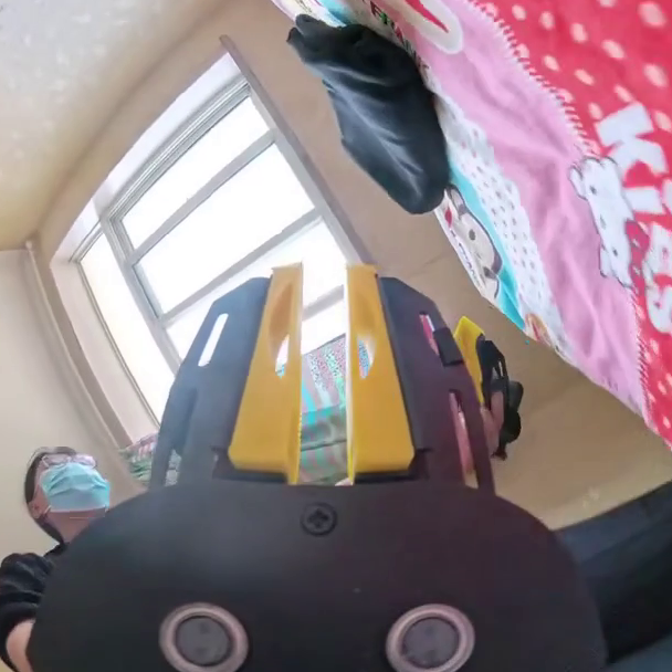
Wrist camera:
is the spot at (211, 93) more distant from the lens than the spot at (142, 347)
Reply YES or NO.
NO

From where this photo was taken, how far away is the spot at (93, 447)? (in feet) Leave out the unit.
6

depth of the spot at (169, 279) relative to the spot at (146, 41), how much more
(in feet) Leave out the unit.
3

How far is the spot at (93, 447) from the spot at (211, 93)? (in feet) Leave out the unit.
8

Give me the direct distance from the spot at (142, 347) to the spot at (60, 156). (in feet) Leave out the unit.
5

What's the z-distance of the spot at (60, 156) from the camera? (in feet) Leave out the unit.
4

i need the depth for the spot at (203, 300)
(in feet) Leave out the unit.
5

